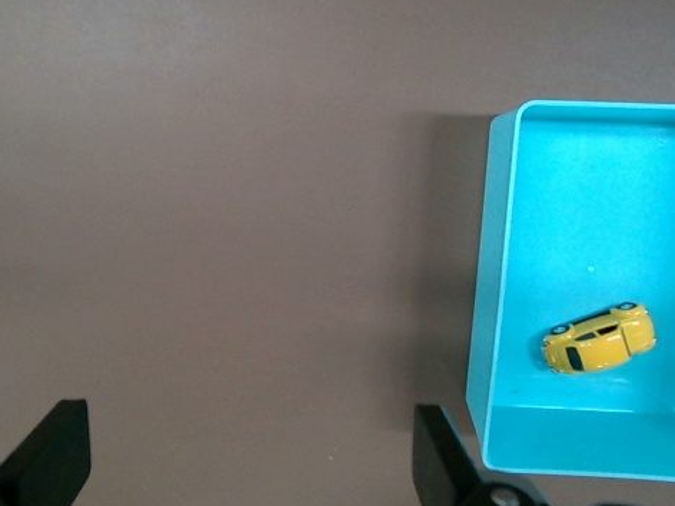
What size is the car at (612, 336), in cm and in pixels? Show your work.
Actual span: about 10.6 cm
Edge pixels: (546, 360), (652, 322)
Span in pixels = sqrt((652 - 546)^2 + (360 - 322)^2) = 113 px
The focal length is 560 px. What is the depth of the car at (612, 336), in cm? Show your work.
Depth = focal length * actual span / span in pixels = 560 * 10.6 / 113 = 52.5 cm
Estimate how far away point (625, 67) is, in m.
0.519
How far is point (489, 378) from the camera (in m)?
0.461
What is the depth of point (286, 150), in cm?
55.0
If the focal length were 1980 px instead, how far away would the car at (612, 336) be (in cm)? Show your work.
Depth = focal length * actual span / span in pixels = 1980 * 10.6 / 113 = 185.7 cm
